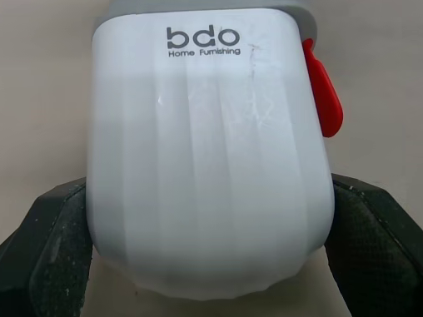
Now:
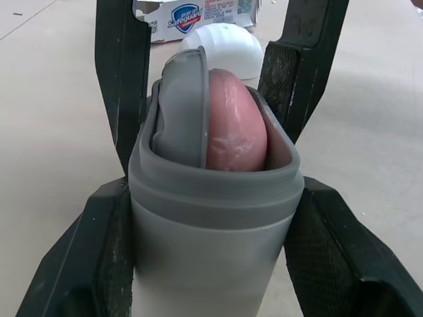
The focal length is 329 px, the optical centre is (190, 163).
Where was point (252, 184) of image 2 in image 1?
moved
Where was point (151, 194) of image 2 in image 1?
moved
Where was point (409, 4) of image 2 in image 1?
out of view
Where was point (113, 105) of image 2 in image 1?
moved
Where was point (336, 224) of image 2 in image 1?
on the gripper
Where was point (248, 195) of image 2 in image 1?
moved
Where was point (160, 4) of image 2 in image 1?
out of view
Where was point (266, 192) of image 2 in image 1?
moved
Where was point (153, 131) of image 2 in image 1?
moved
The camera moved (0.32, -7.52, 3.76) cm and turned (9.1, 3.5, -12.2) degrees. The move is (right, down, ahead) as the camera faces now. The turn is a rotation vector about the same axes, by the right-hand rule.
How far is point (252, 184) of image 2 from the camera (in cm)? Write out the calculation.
In image 1: it moved, so can't triangulate
Depth ≈ 6.5 cm
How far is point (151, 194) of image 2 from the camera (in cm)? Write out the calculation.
In image 1: it moved, so can't triangulate
Depth ≈ 6.9 cm
